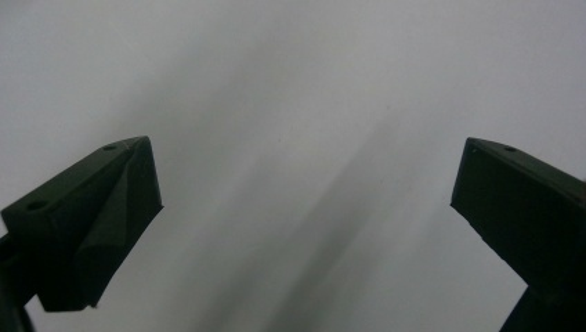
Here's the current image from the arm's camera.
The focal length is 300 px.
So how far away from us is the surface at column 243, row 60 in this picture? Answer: 14.0 centimetres.
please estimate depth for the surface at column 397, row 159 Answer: 14.0 centimetres.
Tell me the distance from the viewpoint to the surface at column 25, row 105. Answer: 13.3 centimetres.
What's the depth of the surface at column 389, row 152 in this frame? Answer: 14.0 centimetres.
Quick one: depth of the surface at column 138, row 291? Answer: 13.1 centimetres.
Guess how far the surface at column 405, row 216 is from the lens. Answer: 13.9 centimetres.
